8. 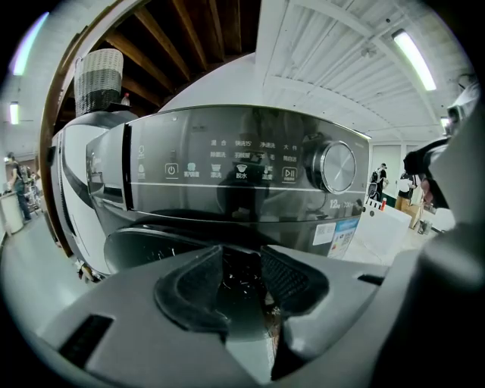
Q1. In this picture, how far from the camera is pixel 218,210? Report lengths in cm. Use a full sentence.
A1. Measured from the camera, pixel 218,210 is 13.9 cm away.

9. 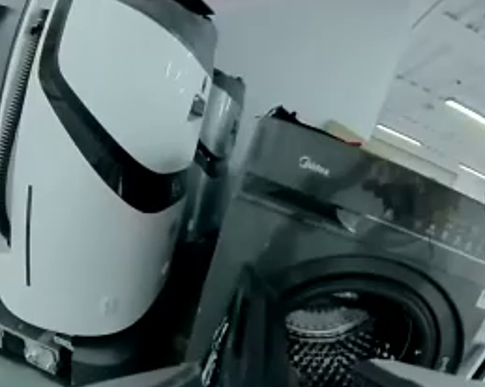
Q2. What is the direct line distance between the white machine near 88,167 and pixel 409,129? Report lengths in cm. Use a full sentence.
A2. The 3D distance between the white machine near 88,167 and pixel 409,129 comes to 648.5 cm.

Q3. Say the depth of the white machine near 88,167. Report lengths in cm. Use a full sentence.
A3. Relative to the camera, the white machine near 88,167 sits at a depth of 56.3 cm.

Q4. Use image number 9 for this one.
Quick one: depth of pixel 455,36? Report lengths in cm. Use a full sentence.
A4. In camera coordinates, pixel 455,36 has a depth of 228.5 cm.

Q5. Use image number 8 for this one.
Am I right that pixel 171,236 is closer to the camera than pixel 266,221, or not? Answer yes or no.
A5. yes

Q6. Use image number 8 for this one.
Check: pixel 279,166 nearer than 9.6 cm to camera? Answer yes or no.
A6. no

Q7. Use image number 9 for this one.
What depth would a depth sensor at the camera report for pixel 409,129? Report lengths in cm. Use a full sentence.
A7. The estimated depth of pixel 409,129 from the camera is 554.1 cm.

